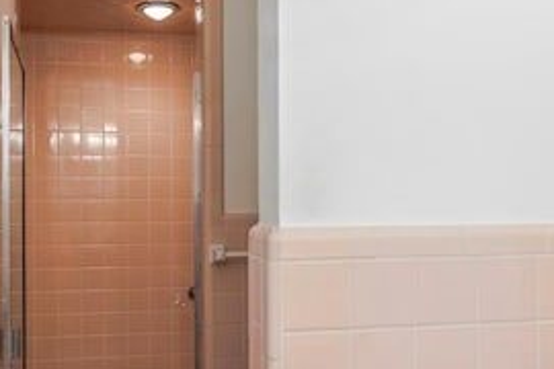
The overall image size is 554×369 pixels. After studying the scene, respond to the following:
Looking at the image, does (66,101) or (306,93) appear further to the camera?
(66,101)

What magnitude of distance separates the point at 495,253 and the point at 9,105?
1.05 m

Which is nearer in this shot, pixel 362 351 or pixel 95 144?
pixel 362 351

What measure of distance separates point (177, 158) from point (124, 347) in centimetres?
99

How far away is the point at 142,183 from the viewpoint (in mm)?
3053

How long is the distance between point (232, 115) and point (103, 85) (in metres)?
1.15

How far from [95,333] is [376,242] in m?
2.31

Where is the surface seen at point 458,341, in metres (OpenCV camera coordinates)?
(0.28, 0.25, 1.00)

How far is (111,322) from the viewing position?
116 inches

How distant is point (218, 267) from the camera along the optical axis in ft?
7.05

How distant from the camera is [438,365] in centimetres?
99

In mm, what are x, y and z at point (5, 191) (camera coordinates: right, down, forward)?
(-638, 17, 1354)

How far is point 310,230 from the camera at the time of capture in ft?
3.07

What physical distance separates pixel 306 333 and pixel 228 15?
4.94 feet

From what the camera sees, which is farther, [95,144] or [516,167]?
[95,144]

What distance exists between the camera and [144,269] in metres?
3.02

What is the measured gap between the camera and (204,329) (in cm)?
213

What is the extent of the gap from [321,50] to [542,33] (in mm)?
379

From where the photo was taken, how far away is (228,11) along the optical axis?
7.10 ft

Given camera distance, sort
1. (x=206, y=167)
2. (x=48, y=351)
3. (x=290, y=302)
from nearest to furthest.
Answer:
1. (x=290, y=302)
2. (x=206, y=167)
3. (x=48, y=351)

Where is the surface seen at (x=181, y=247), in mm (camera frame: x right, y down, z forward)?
(-499, 322, 3071)

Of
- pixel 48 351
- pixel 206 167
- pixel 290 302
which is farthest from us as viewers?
pixel 48 351

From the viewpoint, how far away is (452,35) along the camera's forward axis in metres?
1.03
